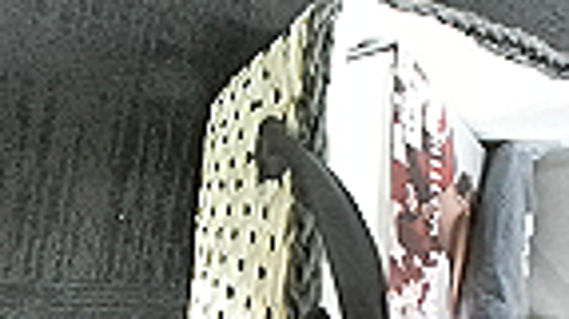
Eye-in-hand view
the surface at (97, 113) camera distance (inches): 11.6
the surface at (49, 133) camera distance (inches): 11.0
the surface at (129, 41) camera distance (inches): 12.0
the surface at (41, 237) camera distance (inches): 10.9
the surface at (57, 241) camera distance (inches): 11.1
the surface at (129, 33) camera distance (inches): 12.0
